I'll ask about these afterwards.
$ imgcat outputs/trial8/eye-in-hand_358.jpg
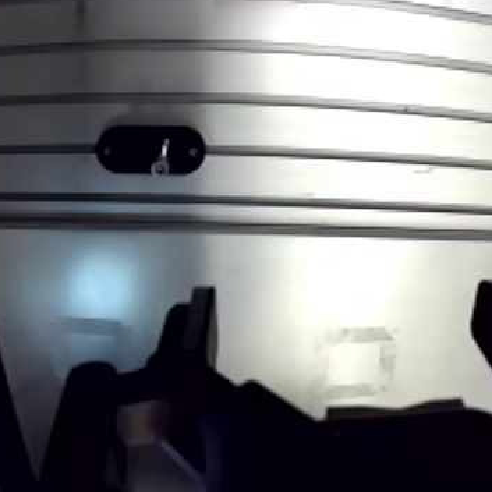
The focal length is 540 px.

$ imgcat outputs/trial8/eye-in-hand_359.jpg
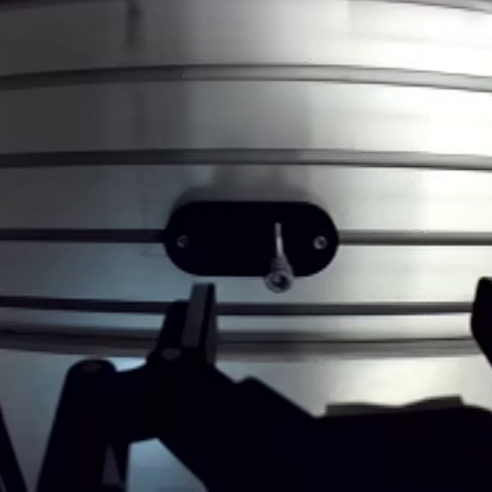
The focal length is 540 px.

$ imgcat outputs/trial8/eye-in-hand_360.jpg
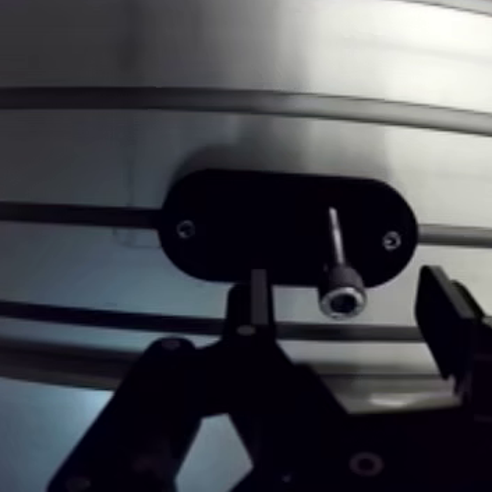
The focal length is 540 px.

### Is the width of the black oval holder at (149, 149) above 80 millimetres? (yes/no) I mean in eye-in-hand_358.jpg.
No

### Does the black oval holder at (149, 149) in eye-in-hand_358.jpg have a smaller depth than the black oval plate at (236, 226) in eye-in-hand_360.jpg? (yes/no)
No

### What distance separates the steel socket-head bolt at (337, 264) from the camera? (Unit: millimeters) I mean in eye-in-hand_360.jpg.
182 millimetres

